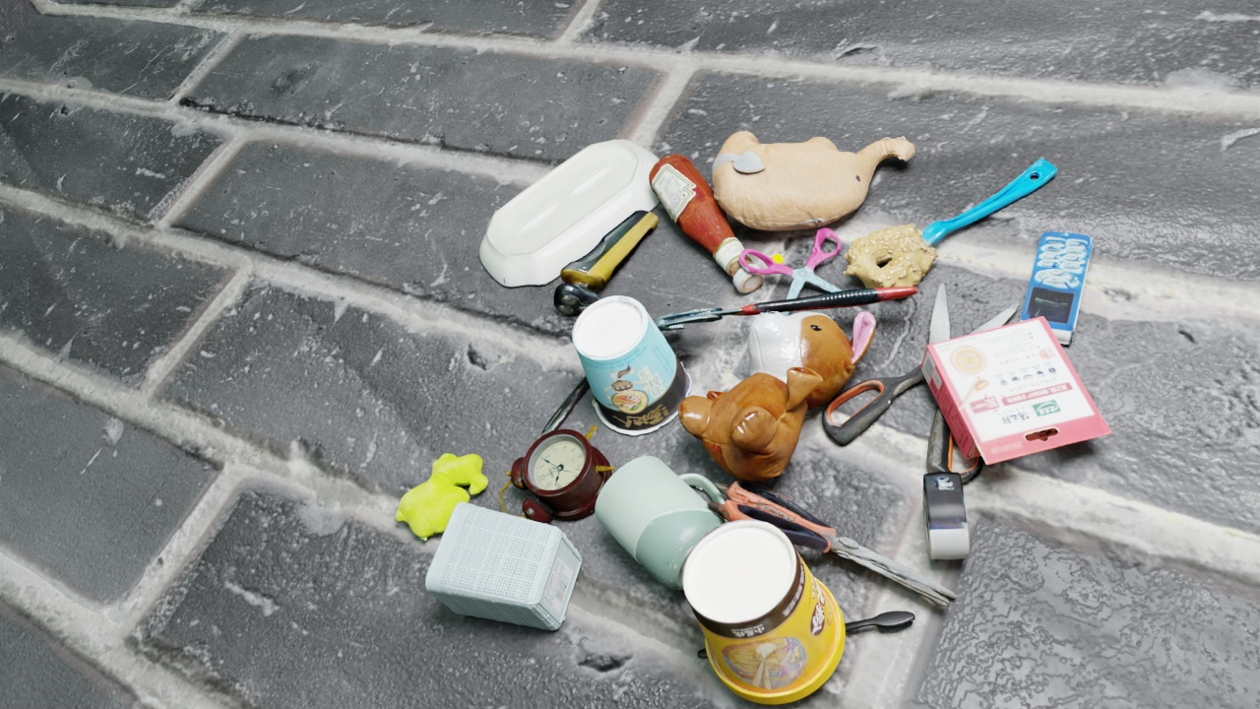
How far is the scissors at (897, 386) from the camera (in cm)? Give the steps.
Opposite edges: (1012, 304), (967, 483)
True size parallel to the image plane ~ 17.6 cm
Apparent size = sqrt((1012 - 967)**2 + (483 - 304)**2) = 185 px
Focal length ~ 900 px
Depth = focal length * true size / apparent size = 900 * 17.6 / 185 = 85.6 cm
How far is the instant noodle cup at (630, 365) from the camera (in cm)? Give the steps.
Opposite edges: (590, 304), (664, 425)
True size parallel to the image plane ~ 14.6 cm
Apparent size = sqrt((664 - 590)**2 + (425 - 304)**2) = 142 px
Depth = focal length * true size / apparent size = 900 * 14.6 / 142 = 92.5 cm
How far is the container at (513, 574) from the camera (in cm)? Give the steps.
Opposite edges: (435, 551), (573, 588)
True size parallel to the image plane ~ 13.5 cm
Apparent size = sqrt((573 - 435)**2 + (588 - 551)**2) = 143 px
Depth = focal length * true size / apparent size = 900 * 13.5 / 143 = 85.0 cm
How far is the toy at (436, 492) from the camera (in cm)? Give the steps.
Opposite edges: (481, 457), (410, 529)
True size parallel to the image plane ~ 10.8 cm
Apparent size = sqrt((481 - 410)**2 + (529 - 457)**2) = 101 px
Depth = focal length * true size / apparent size = 900 * 10.8 / 101 = 96.2 cm
